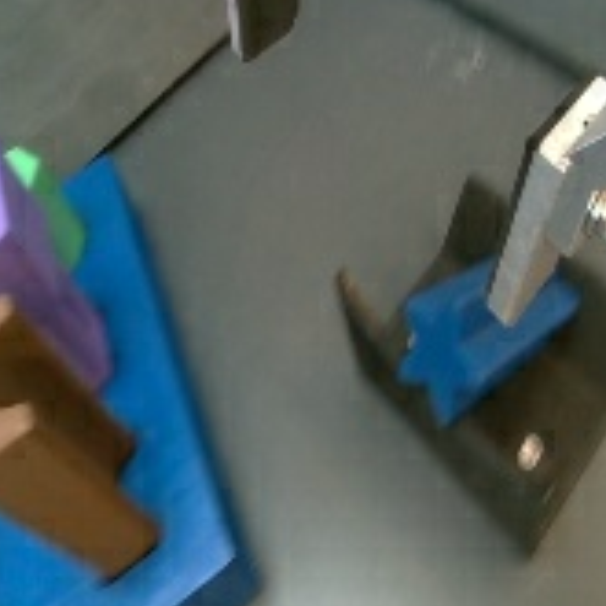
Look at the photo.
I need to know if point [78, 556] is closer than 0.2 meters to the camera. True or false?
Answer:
False
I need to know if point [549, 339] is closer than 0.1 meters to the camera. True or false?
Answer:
False
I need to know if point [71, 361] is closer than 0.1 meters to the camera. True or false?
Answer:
False
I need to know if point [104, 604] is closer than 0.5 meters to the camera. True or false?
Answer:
True
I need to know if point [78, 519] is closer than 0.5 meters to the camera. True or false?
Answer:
True
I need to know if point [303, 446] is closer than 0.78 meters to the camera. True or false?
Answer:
True
